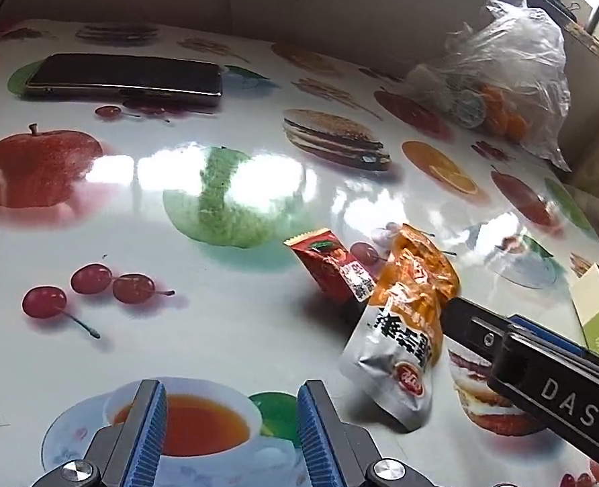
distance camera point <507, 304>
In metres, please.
Estimated at 0.261 m.
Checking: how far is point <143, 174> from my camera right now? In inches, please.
The camera is 9.1 in from point <143, 174>.
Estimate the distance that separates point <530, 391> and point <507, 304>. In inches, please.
My estimate is 6.6 in.
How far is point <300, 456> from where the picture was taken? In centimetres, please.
That's 14.7 cm.
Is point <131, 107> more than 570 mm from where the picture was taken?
no
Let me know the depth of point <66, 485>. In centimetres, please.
It's 6.0 cm away.
